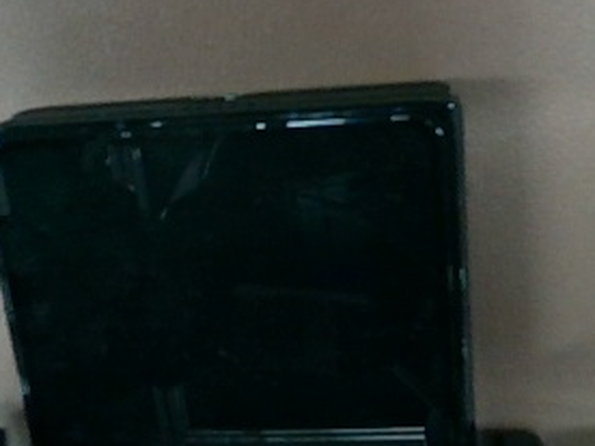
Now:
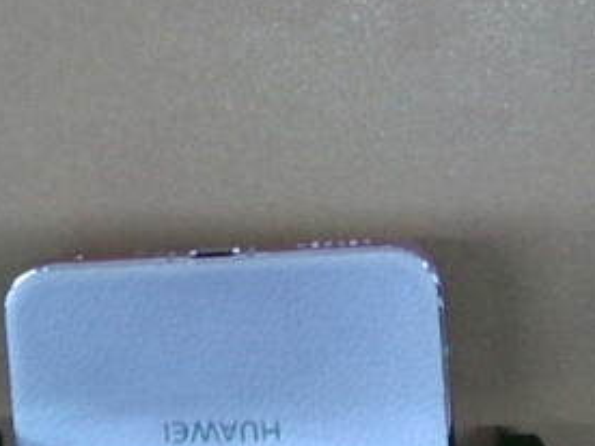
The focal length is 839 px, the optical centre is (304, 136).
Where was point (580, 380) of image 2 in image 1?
out of view
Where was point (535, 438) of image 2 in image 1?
on the gripper
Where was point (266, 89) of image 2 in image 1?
out of view
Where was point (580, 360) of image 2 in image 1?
out of view
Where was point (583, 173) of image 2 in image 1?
out of view
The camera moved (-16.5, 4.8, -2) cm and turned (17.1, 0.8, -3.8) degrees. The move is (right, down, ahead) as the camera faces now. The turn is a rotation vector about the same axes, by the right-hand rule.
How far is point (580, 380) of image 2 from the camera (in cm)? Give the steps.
Match in image 1: out of view, so can't triangulate
Depth by eye ≈ 14.7 cm
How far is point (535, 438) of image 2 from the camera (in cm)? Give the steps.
Match in image 1: it moves with the camera, so can't triangulate
Depth by eye ≈ 14.2 cm
